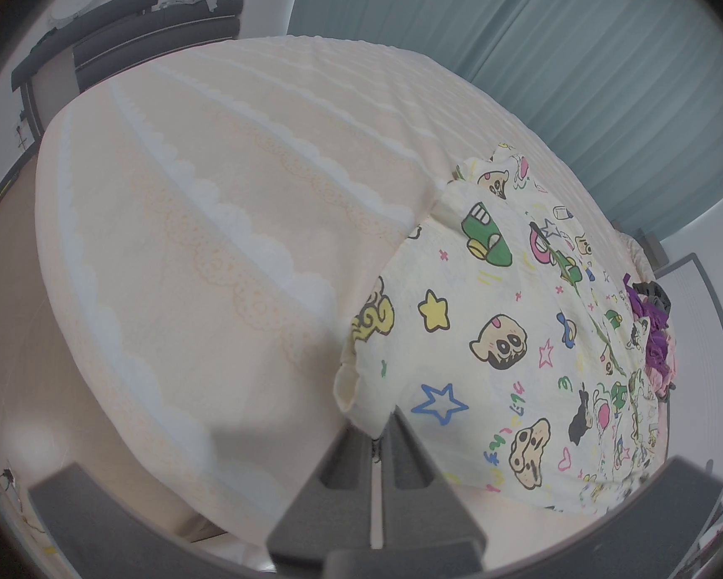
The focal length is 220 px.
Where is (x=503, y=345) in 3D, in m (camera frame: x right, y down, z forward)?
(0.082, 0.033, 0.108)

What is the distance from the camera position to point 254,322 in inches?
3.25

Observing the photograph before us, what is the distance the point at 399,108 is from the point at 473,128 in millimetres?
162

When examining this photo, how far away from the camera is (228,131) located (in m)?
0.121

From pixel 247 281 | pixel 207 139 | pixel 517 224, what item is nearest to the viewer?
pixel 247 281

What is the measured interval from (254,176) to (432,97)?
0.391 m

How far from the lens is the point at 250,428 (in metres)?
0.067

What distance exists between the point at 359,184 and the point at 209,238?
95mm

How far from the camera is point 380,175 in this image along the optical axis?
0.147m

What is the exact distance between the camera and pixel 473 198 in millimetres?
133

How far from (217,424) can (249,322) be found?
4.2cm

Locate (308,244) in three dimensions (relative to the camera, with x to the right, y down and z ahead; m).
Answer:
(-0.026, -0.022, 0.104)

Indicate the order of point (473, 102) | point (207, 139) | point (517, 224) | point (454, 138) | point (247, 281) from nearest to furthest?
point (247, 281) < point (207, 139) < point (517, 224) < point (454, 138) < point (473, 102)

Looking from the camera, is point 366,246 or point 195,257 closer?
point 195,257

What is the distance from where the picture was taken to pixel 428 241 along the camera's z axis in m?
0.121

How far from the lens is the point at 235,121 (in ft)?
0.418

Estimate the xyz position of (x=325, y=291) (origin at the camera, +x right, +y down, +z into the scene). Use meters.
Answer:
(-0.016, 0.001, 0.097)

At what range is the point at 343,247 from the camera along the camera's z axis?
0.360 ft

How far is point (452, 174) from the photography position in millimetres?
181

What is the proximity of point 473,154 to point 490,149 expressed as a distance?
0.293 feet

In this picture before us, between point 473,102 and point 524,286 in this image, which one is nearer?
point 524,286

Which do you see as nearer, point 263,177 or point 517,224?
point 263,177

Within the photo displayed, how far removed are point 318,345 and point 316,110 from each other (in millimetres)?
203
